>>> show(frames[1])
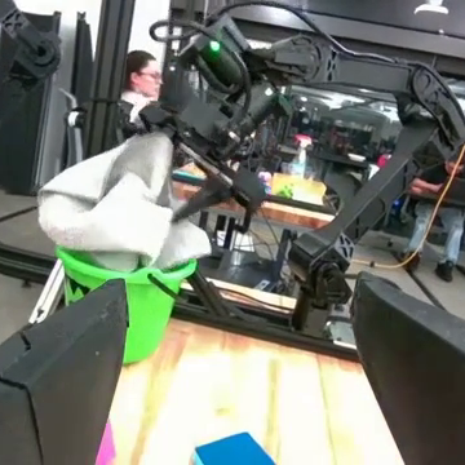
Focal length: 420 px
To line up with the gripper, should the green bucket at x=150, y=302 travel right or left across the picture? right
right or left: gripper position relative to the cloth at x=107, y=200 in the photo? right
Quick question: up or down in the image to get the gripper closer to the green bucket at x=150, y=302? down
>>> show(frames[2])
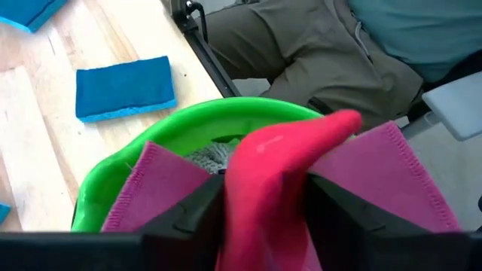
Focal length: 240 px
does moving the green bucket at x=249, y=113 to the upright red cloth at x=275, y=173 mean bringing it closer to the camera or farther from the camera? closer
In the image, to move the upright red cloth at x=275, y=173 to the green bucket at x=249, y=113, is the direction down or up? up
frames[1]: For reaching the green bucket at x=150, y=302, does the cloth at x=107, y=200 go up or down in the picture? down
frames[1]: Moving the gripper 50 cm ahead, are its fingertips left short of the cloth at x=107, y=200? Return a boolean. false
